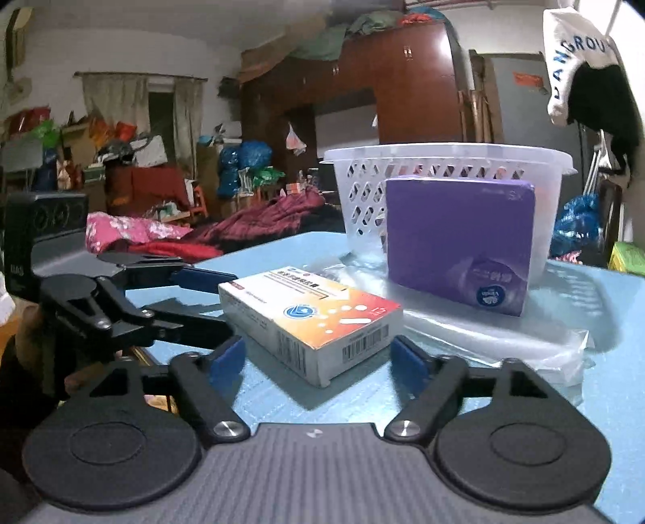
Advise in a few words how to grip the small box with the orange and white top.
Gently by its opposite sides, without crushing it
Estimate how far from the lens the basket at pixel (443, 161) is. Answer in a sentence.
Seen from the camera, the basket at pixel (443, 161) lies at a depth of 0.24 metres.
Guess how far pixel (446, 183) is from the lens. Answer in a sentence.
The camera is separated from pixel (446, 183) by 0.19 metres.
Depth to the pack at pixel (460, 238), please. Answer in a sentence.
From the look of it, the pack at pixel (460, 238) is 0.19 metres from the camera.
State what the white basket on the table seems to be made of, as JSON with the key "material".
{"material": "plastic"}
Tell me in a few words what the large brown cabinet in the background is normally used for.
Storing clothes and household items
